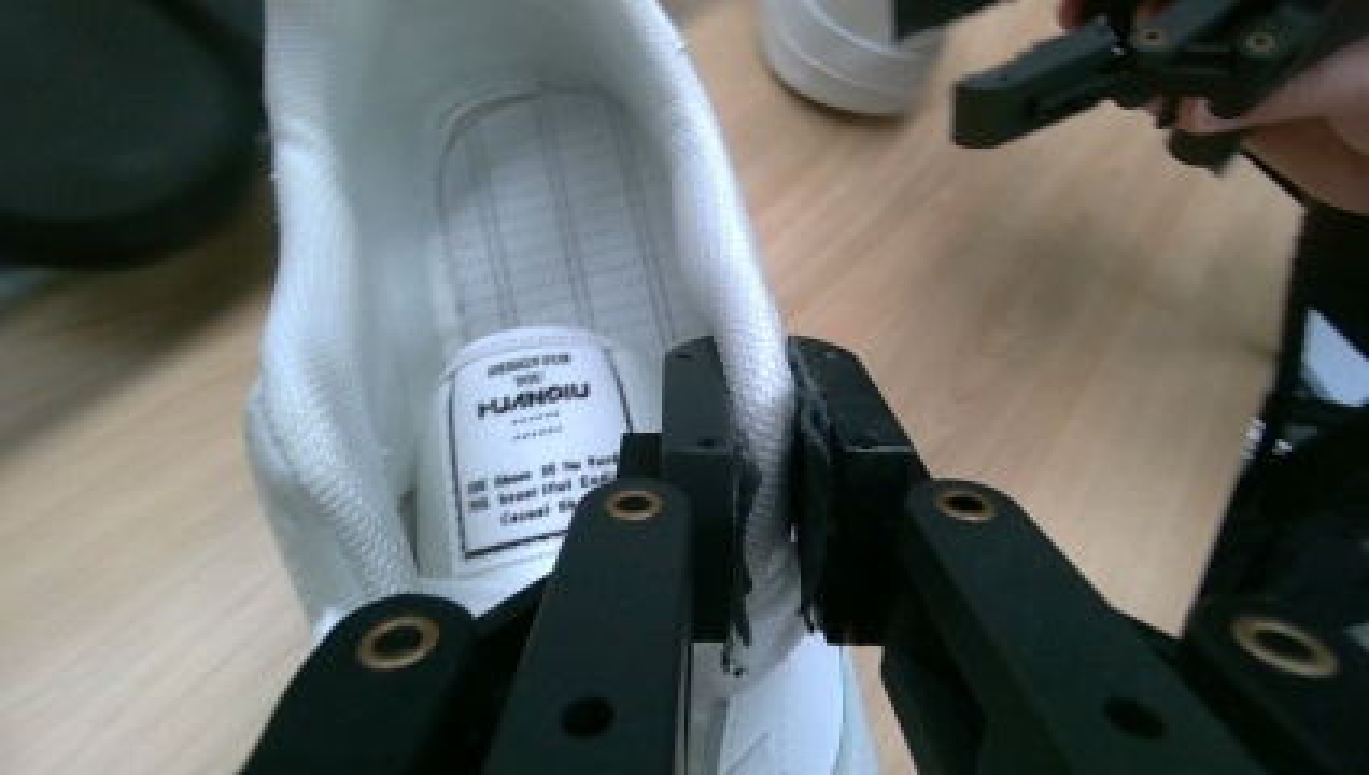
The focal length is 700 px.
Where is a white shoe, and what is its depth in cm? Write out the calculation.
Position in the image: (837, 59)
Edges: (766, 58), (934, 58)
Size in the image = 934 − 766 = 168 px
Actual size ≈ 7.4 cm
Distance = focal length × actual size ÷ size in the image = 700 × 7.4 ÷ 168 = 30.8 cm
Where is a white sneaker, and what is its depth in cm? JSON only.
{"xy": [521, 247], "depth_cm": 17.9}
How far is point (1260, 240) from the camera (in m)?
0.401
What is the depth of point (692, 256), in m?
0.111
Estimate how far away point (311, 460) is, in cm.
10.1
